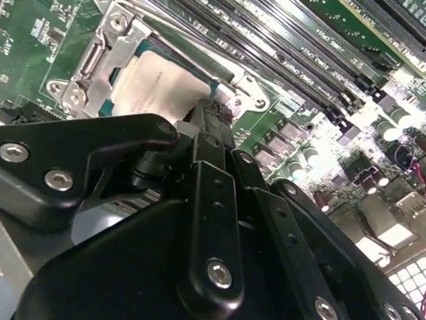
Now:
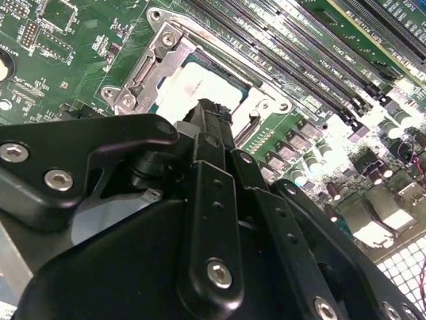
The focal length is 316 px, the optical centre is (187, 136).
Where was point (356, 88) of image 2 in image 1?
[345, 81]
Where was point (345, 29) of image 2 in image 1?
[328, 7]
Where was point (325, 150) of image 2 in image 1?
[310, 154]
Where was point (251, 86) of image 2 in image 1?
[221, 79]
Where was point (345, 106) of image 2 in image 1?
[332, 102]
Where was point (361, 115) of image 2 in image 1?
[351, 113]
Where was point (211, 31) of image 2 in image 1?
[169, 12]
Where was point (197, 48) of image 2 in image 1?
[152, 33]
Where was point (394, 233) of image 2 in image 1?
[391, 251]
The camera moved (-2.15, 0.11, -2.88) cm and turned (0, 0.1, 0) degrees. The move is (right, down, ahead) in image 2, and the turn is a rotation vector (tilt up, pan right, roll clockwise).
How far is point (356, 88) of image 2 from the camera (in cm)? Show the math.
In image 1: (345, 81)
Lens distortion: small
Corrected for the turn = (345, 81) rotated by (0, -0.1, 0) degrees = (344, 81)
Parallax in x = 344 - 356 = -12 px
Pixels from centre = 344 - 187 = 157 px
Depth = (focal length * move right - pixels from centre * move ahead) / parallax = (316 * (-2.15) - 157 * (-2.88)) / (-12) = (-679.4 - (-452.16)) / (-12) = -227.24 / (-12) = 18.9 cm
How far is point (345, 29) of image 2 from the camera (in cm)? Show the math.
In image 1: (328, 7)
Lens distortion: small
Corrected for the turn = (328, 7) rotated by (0, -0.1, 0) degrees = (327, 7)
Parallax in y = 7 - 29 = -22 px
Pixels from centre = 7 - 136 = -129 px
Depth = (focal length * move down - pixels from centre * move ahead) / parallax = (316 * 0.11 - (-129) * (-2.88)) / (-22) = (34.76 - 371.52) / (-22) = -336.76 / (-22) = 15.3 cm
